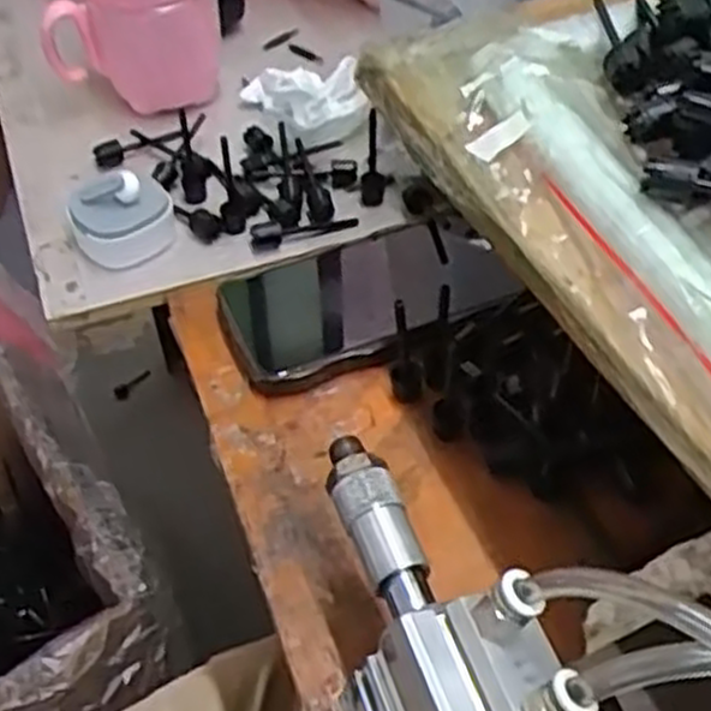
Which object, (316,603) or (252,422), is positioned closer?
(316,603)

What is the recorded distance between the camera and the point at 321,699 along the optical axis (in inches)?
14.44

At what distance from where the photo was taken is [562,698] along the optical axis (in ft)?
0.854

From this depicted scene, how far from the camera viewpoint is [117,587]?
2.236 feet

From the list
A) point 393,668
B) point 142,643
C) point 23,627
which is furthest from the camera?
point 23,627

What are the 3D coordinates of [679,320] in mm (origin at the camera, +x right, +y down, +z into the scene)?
(97, -11, 286)

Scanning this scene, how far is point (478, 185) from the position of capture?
34.8cm

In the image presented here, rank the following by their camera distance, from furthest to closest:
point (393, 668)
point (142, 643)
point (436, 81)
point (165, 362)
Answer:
point (165, 362)
point (142, 643)
point (436, 81)
point (393, 668)

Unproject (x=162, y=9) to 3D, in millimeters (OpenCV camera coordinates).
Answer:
(-114, -206, 551)

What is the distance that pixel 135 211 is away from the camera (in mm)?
512

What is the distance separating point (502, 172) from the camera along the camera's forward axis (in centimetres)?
34.8

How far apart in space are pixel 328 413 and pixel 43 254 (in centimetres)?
20.7

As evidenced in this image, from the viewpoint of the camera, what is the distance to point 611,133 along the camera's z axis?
34.7 cm

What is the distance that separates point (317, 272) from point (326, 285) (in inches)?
0.81

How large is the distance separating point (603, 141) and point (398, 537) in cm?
16.0

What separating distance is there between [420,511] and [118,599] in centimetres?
34.8

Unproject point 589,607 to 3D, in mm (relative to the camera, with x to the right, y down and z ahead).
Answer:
(66, 71, 272)

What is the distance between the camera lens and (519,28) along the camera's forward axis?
1.284ft

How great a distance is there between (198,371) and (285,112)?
186 millimetres

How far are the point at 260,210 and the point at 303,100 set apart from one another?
7.7cm

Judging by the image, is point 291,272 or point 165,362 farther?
point 165,362

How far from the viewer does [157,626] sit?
0.683 m

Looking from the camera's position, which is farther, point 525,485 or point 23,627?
point 23,627
